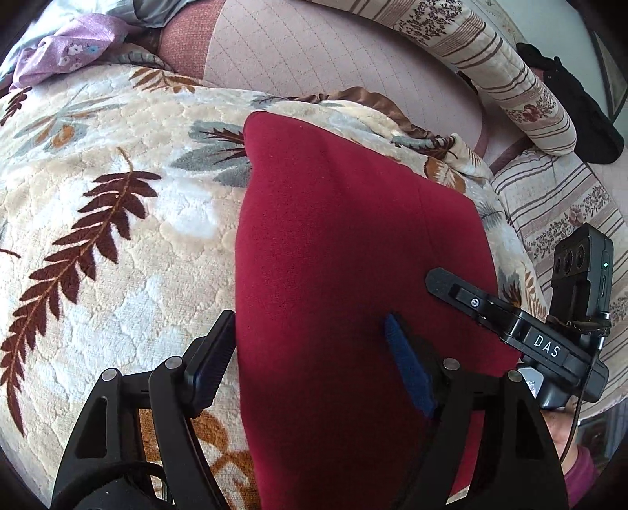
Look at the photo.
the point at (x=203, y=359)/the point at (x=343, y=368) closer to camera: The point at (x=203, y=359)
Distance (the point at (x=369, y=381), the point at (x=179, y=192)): 171 mm
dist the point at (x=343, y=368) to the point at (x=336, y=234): 64 mm
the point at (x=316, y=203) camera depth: 123 mm
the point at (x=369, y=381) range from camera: 98 mm
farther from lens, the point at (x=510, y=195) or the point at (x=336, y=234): The point at (x=510, y=195)
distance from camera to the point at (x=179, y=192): 155 mm
